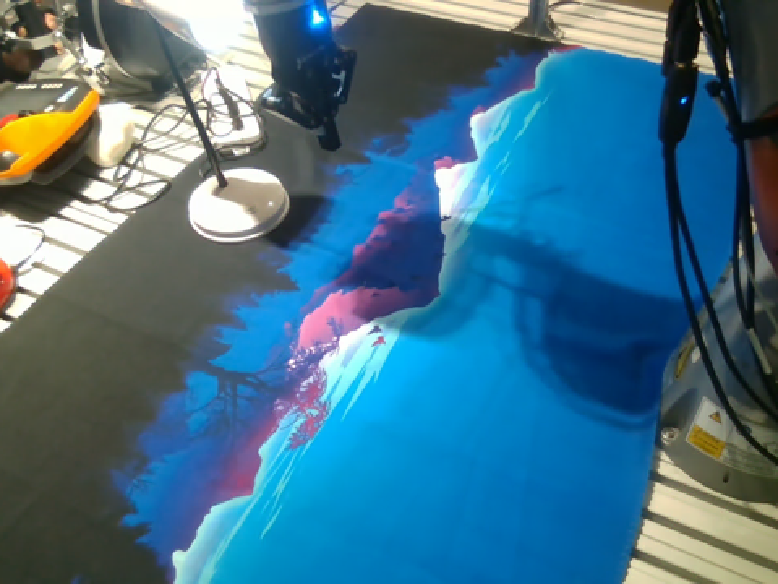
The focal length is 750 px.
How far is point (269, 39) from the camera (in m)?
0.724
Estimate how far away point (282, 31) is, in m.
0.710
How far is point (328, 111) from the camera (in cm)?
81.2
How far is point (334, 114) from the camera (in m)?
0.812
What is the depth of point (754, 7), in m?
0.477
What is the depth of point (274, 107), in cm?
74.9
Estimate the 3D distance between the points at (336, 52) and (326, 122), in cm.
7.3
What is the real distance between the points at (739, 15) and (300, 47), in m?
0.405
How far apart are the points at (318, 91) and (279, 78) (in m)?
0.044
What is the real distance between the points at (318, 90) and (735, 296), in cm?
45.9
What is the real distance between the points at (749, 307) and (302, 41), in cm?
48.7
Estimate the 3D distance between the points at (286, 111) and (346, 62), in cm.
9.8
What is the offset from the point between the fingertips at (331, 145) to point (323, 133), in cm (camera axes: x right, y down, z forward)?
-0.6, -0.7, -2.6
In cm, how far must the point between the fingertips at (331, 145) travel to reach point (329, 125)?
3.2
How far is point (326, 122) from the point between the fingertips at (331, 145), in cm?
3.7
